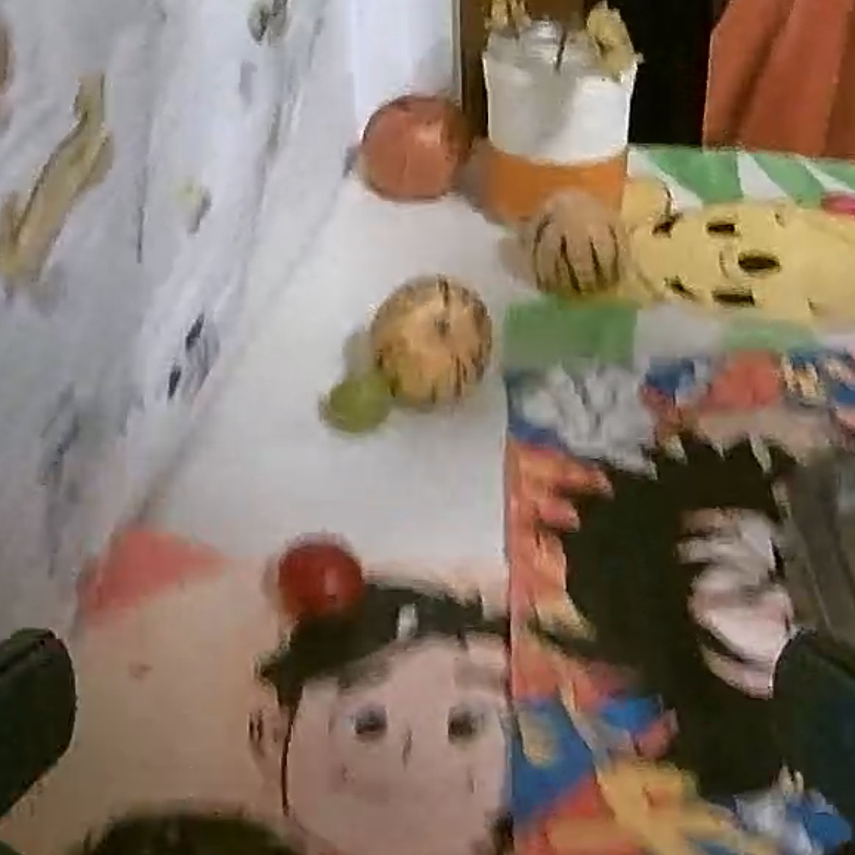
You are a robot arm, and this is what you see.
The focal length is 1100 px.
At a 3.5 inches opening, is the striped yellow melon-like fruit at (x=573, y=240) too wide for the gripper fingers? Format: JSON
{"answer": false}
To get the striped yellow melon-like fruit at (x=573, y=240) over to the red fruit at (x=318, y=580), would it have to go right or left in the image? Format: JSON
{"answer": "left"}
To get to the striped yellow melon-like fruit at (x=573, y=240) in this view, which way must the green fruit at (x=358, y=400) slide, left or right? Format: JSON
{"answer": "right"}
If the striped yellow melon-like fruit at (x=573, y=240) is the reference, is the red fruit at (x=318, y=580) farther from the camera or closer? Format: JSON
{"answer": "closer"}
If the red fruit at (x=318, y=580) is your reference, is the green fruit at (x=358, y=400) up or down in this image? Format: JSON
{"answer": "up"}
If the robot picked up the red fruit at (x=318, y=580) and carried it over to the striped yellow melon-like fruit at (x=573, y=240), would it move up or down in the image? Format: JSON
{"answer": "up"}
